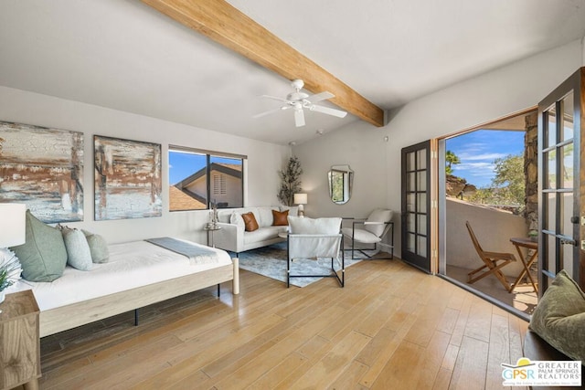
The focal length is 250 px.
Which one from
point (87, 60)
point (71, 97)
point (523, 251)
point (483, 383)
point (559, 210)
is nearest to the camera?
point (483, 383)

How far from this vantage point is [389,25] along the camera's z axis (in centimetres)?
237

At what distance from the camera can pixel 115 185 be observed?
12.4 ft

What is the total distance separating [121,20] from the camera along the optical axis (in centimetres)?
226

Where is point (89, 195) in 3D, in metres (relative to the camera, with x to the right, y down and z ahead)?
(-2.92, 0.01, 3.56)

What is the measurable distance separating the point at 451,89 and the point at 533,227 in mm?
2667

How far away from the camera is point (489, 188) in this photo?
188 inches

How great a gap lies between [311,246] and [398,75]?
262cm

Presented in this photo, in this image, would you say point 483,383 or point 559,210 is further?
point 559,210

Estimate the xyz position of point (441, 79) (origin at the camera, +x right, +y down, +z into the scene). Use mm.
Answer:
(2032, -1588, 3387)

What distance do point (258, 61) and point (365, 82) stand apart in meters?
1.85

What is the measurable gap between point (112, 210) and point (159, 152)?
118 centimetres

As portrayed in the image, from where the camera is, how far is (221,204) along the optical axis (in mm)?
5367

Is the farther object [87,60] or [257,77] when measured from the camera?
[257,77]

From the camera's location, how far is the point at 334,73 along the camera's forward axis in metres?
3.47

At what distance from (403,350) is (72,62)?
4.27 m

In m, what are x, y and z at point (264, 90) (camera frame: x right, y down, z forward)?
(-0.43, -1.60, 3.79)

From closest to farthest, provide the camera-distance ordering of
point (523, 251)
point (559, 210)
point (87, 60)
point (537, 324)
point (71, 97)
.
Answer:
point (537, 324)
point (559, 210)
point (87, 60)
point (71, 97)
point (523, 251)

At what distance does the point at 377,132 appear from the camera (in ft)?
17.0

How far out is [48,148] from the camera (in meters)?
3.21

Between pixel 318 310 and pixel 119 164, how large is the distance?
361cm

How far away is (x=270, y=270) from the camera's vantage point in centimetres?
398

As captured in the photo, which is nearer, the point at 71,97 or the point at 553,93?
the point at 553,93
